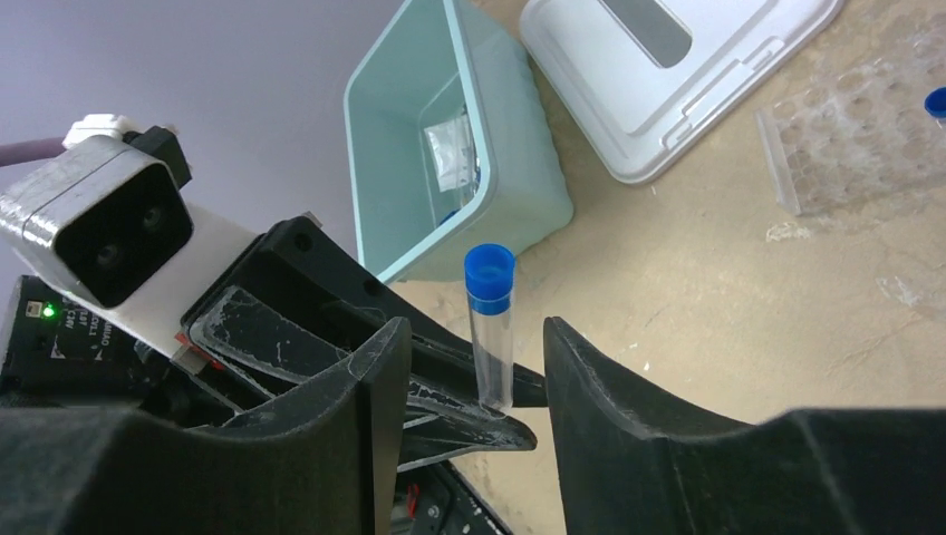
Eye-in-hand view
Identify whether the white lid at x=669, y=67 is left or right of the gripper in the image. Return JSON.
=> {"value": "right"}
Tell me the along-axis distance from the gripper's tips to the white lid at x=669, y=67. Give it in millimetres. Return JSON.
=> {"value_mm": 322}
